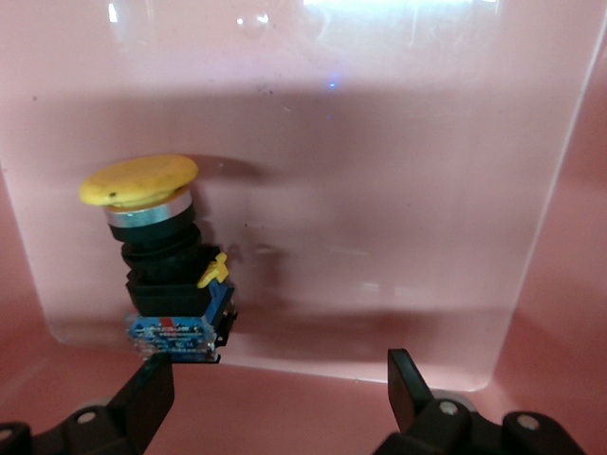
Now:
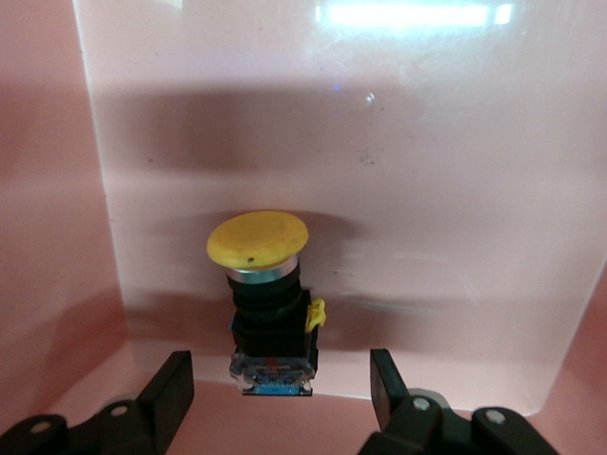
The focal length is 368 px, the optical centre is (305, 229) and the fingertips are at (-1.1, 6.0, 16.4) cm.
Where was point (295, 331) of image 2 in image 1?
[187, 285]
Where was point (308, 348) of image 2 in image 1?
[211, 308]
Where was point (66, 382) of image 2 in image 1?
out of view
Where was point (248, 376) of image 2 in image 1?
[145, 340]
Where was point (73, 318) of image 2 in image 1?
out of view
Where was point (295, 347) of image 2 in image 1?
[189, 304]
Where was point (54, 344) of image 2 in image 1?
out of view
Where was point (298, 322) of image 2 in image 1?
[193, 277]
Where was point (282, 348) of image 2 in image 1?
[175, 305]
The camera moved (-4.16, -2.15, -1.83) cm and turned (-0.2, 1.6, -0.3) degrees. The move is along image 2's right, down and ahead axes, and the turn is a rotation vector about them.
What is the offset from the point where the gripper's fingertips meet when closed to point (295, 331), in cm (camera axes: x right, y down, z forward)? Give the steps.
Same point in image 1: (187, 285)
Lens distortion: small
Corrected for the turn = (187, 285) rotated by (0.2, -1.6, 0.3) degrees = (175, 284)
Parallax in x = 175 - 295 = -120 px
Pixels from centre = 175 - 305 = -130 px
Depth = (focal length * move right - pixels from centre * move ahead) / parallax = (368 * (-4.16) - (-130) * (-1.83)) / (-120) = (-1530.88 - 237.9) / (-120) = -1768.78 / (-120) = 14.7 cm
Right of the camera = (x - centre x) * depth / focal length = (295 - 305) * 14.7 / 368 = -0.4 cm
Down from the camera = (y - centre y) * depth / focal length = (331 - 229) * 14.7 / 368 = 4.1 cm
From the fingertips = (right, down, depth) - fingertips = (-0.4, 4.1, 14.7) - (-1.1, 6.0, 16.4) = (0.7, -1.9, -1.7) cm
Would closing now pinch that exact spot? no
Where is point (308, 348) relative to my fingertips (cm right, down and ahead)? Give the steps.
Same point in image 1: (211, 308)
Lens distortion: small
Corrected for the turn = (211, 308) rotated by (0.2, -1.6, 0.3) degrees = (200, 307)
Parallax in x = 200 - 308 = -108 px
Pixels from centre = 200 - 305 = -105 px
Depth = (focal length * move right - pixels from centre * move ahead) / parallax = (368 * (-4.16) - (-105) * (-1.83)) / (-108) = (-1530.88 - 192.15) / (-108) = -1723.03 / (-108) = 16.0 cm
Right of the camera = (x - centre x) * depth / focal length = (308 - 305) * 16.0 / 368 = 0.1 cm
Down from the camera = (y - centre y) * depth / focal length = (348 - 229) * 16.0 / 368 = 5.2 cm
From the fingertips = (right, down, depth) - fingertips = (0.1, 5.2, 16.0) - (-1.1, 6.0, 16.4) = (1.2, -0.8, -0.4) cm
Would closing now pinch that exact spot? yes
